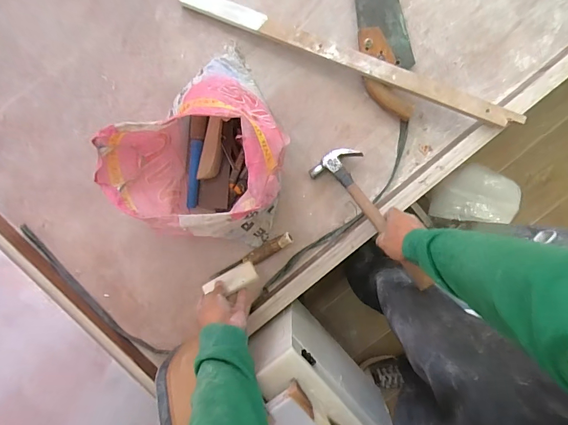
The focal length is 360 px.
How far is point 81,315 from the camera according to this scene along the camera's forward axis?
2.598ft

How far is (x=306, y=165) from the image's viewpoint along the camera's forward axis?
2.506 ft

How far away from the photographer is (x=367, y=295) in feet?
3.315

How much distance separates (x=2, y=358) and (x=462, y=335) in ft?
2.382

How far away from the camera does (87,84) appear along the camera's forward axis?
0.757 metres

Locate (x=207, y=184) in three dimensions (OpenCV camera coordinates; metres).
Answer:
(-0.155, -0.058, 0.736)

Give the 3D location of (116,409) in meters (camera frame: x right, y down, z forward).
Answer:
(-0.321, 0.379, 0.695)

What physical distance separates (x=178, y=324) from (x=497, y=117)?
0.797 m

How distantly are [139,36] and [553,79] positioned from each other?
2.676ft

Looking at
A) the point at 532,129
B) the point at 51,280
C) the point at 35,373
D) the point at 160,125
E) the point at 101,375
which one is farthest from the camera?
the point at 532,129

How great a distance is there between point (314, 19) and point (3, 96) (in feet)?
2.264

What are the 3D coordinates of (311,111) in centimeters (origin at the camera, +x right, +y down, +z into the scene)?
(5.7, -21.0, 75.1)

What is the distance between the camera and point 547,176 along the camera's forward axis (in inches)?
44.11

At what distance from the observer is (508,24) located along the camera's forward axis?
0.713 metres

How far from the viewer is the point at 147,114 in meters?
0.764

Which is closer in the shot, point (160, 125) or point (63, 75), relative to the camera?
point (160, 125)

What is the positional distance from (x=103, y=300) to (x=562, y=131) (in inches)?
53.60

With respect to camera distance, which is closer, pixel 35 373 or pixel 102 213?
pixel 35 373

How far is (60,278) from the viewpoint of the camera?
812 millimetres

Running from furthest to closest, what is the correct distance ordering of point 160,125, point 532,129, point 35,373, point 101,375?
point 532,129 > point 101,375 > point 35,373 > point 160,125

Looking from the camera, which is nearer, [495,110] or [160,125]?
[160,125]

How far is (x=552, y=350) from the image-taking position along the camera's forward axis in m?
0.280

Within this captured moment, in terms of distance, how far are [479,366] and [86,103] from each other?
2.808 ft
